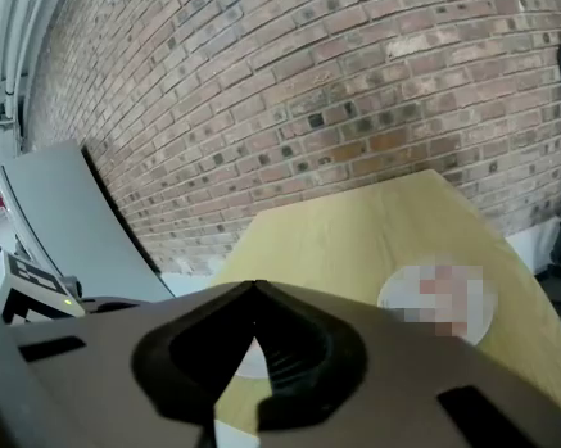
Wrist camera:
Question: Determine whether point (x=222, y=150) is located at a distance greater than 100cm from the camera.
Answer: no

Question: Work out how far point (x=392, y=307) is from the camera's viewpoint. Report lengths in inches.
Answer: It's about 10.2in away.

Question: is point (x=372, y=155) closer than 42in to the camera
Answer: yes

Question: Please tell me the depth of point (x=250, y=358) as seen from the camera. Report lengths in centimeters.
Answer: 27.5cm.

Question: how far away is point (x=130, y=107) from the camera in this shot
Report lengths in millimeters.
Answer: Looks like 608mm.

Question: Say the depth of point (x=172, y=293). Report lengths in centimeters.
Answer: The camera is 140.8cm from point (x=172, y=293).

